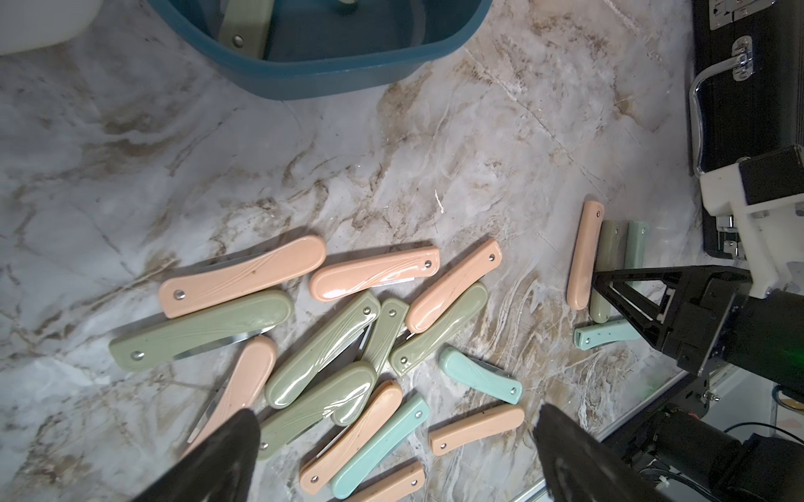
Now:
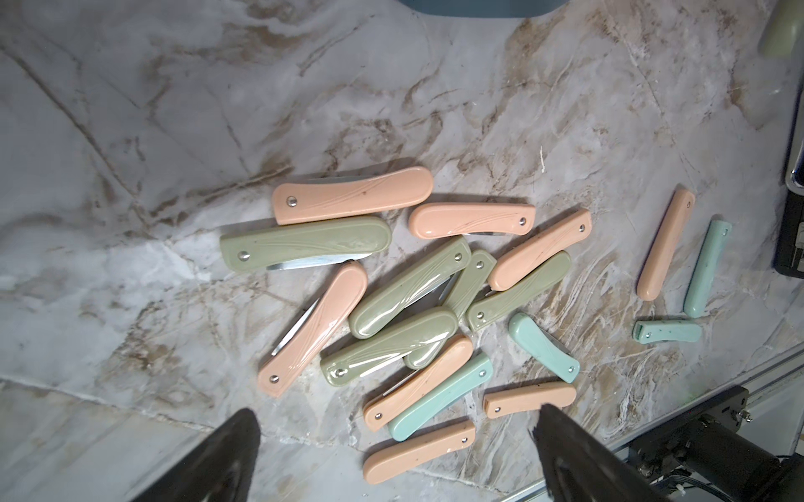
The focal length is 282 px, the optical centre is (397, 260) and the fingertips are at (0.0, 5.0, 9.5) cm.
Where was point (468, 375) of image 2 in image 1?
[403, 420]
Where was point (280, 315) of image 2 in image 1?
[192, 401]
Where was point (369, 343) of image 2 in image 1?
[287, 411]
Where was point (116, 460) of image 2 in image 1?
out of view
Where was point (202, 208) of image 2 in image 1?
[89, 317]
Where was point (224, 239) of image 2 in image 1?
[113, 344]
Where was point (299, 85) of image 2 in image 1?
[171, 185]
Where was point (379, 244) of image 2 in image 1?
[280, 315]
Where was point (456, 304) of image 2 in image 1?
[374, 355]
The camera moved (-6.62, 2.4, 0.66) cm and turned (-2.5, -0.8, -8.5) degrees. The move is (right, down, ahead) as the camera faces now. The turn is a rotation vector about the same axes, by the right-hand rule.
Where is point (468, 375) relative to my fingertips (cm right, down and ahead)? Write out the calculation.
In image 1: (403, 420)
Lens distortion: small
With the camera's turn undone = (403, 420) rotated by (2.5, 0.8, 8.5) degrees = (384, 404)
Parallax in x = 384 - 468 = -84 px
Pixels from centre = 384 - 397 = -13 px
Depth = (focal length · move right - pixels from centre · move ahead) / parallax = (282 · (-6.62) - (-13) · 0.66) / (-84) = (-1866.84 - (-8.58)) / (-84) = -1858.26 / (-84) = 22.1 cm
Right of the camera ≈ 5.6 cm
Down from the camera ≈ 8.4 cm
Offset = (right, down, depth) - fingertips = (5.6, 8.4, 22.1) - (0.0, 5.0, 9.5) = (5.6, 3.4, 12.6) cm
Between the fingers? no
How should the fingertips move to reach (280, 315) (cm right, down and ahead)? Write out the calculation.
In image 1: (192, 401)
Lens distortion: small
With the camera's turn undone = (192, 401) rotated by (2.5, 0.8, 8.5) degrees = (184, 354)
Parallax in x = 184 - 280 = -96 px
Pixels from centre = 184 - 397 = -213 px
Depth = (focal length · move right - pixels from centre · move ahead) / parallax = (282 · (-6.62) - (-213) · 0.66) / (-96) = (-1866.84 - (-140.58)) / (-96) = -1726.26 / (-96) = 18.0 cm
Right of the camera ≈ -7.4 cm
Down from the camera ≈ 3.3 cm
Offset = (right, down, depth) - fingertips = (-7.4, 3.3, 18.0) - (0.0, 5.0, 9.5) = (-7.4, -1.7, 8.5) cm
Between the fingers? no
